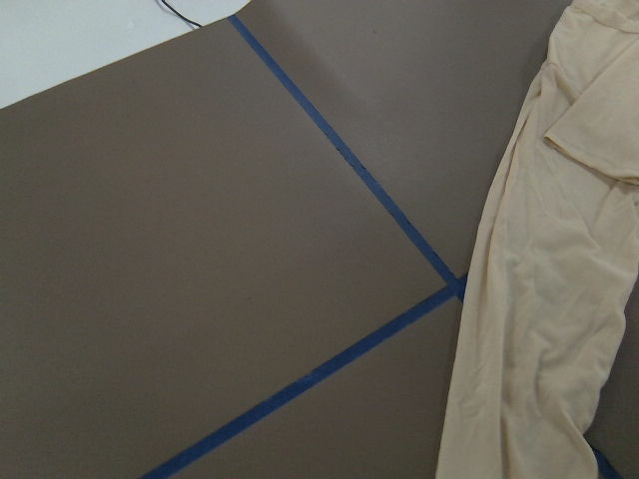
Which is nearer in depth, the surface at (x=57, y=53) or the surface at (x=491, y=207)?
The surface at (x=491, y=207)
Please give distance of the surface at (x=374, y=114) from the surface at (x=366, y=239).
140 millimetres
i need the depth for the surface at (x=366, y=239)
389 millimetres
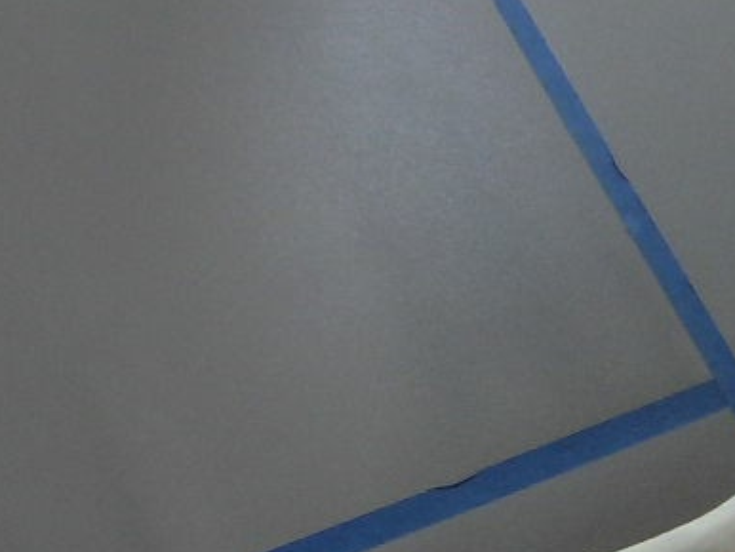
Which is nearer in depth, the surface at (x=282, y=12) or the surface at (x=99, y=265)?
The surface at (x=99, y=265)
Please give distance of the surface at (x=522, y=52) from the surface at (x=648, y=417).
137 millimetres
i need the depth for the surface at (x=143, y=181)
294 millimetres
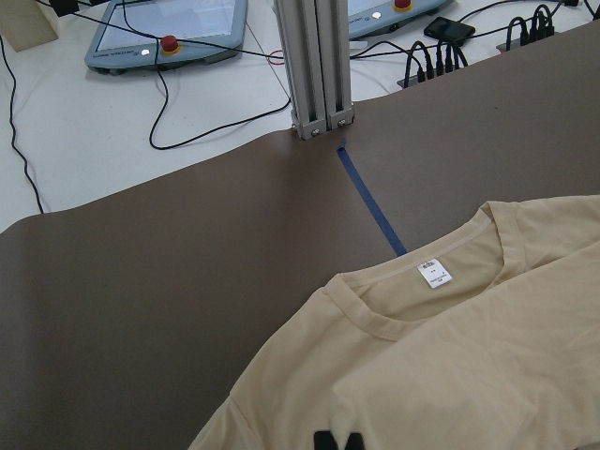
Which is nearer in depth, the surface at (x=184, y=417) or the surface at (x=416, y=38)?
The surface at (x=184, y=417)
Please give distance of the surface at (x=317, y=227) from the surface at (x=184, y=417).
205 millimetres
i need the depth for the surface at (x=468, y=328)
349 millimetres
